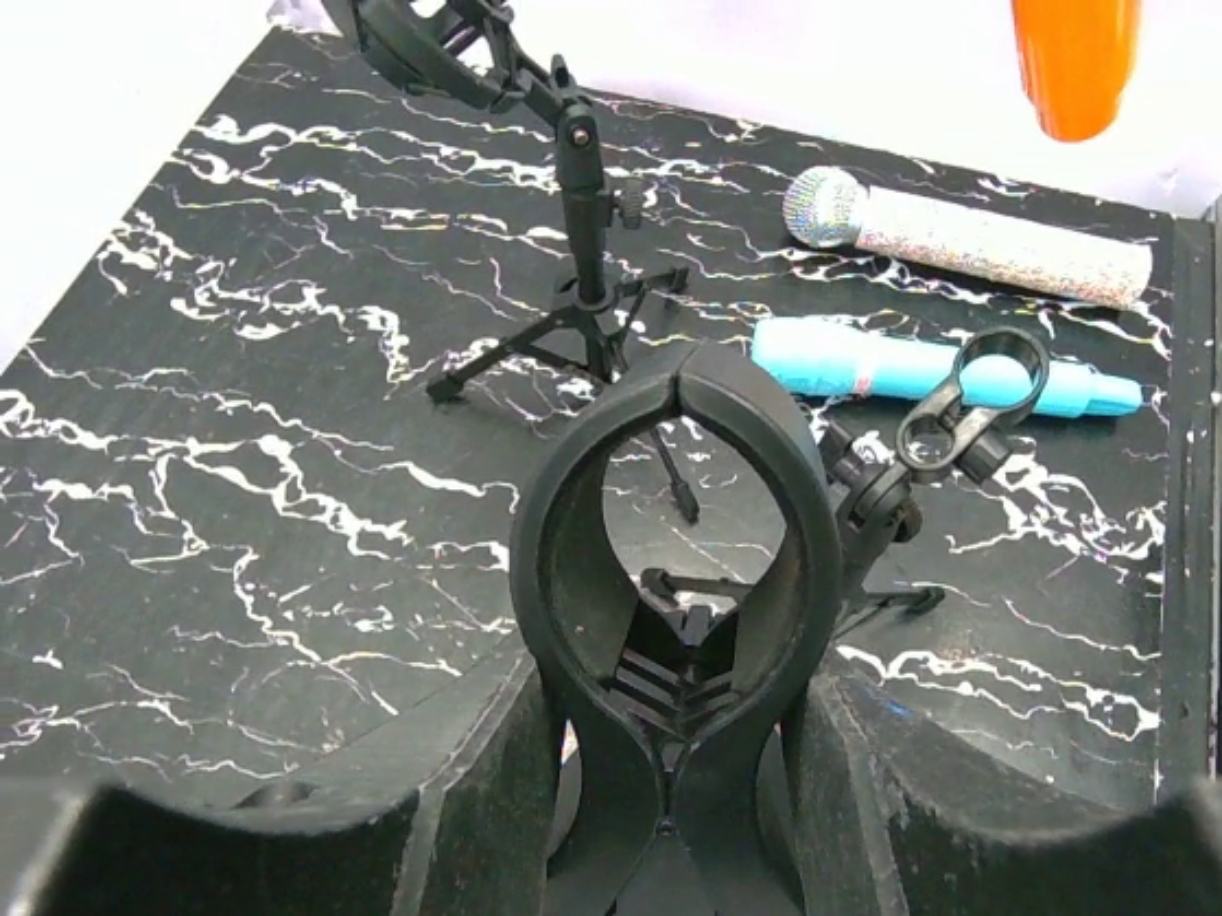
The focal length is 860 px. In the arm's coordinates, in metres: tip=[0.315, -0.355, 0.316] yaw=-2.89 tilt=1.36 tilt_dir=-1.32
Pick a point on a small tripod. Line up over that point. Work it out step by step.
Small tripod: at (416, 49)
Where the gripper would land: (672, 636)
Error right in the picture ≈ -0.084 m
Error up in the picture ≈ 0.213 m
Picture right, in the arm's axes = (cos(yaw), sin(yaw)) = (cos(-2.89), sin(-2.89)) = (-0.969, -0.249)
Picture up, in the arm's axes = (-sin(yaw), cos(yaw)) = (0.249, -0.969)
Move = error right × picture right + error up × picture up = -0.084 × (-0.969, -0.249) + 0.213 × (0.249, -0.969) = (0.134, -0.185) m
New position = tip + move = (0.315, -0.355) + (0.134, -0.185) = (0.449, -0.540) m
Distance to move = √(0.134² + (-0.185)²) = 0.228 m
Lined up to begin with (within 0.02 m)? 0.228 ≥ 0.02, so no
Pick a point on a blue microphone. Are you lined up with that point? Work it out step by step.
Blue microphone: at (818, 359)
Where the gripper would land: (672, 636)
Error right in the picture ≈ 0.087 m
Error up in the picture ≈ 0.268 m
Picture right, in the arm's axes = (cos(yaw), sin(yaw)) = (cos(-2.89), sin(-2.89)) = (-0.969, -0.249)
Picture up, in the arm's axes = (-sin(yaw), cos(yaw)) = (0.249, -0.969)
Move = error right × picture right + error up × picture up = 0.087 × (-0.969, -0.249) + 0.268 × (0.249, -0.969) = (-0.018, -0.281) m
New position = tip + move = (0.315, -0.355) + (-0.018, -0.281) = (0.297, -0.636) m
Distance to move = √((-0.018)² + (-0.281)²) = 0.282 m
Lined up (within 0.02 m)? 0.282 ≥ 0.02, so no
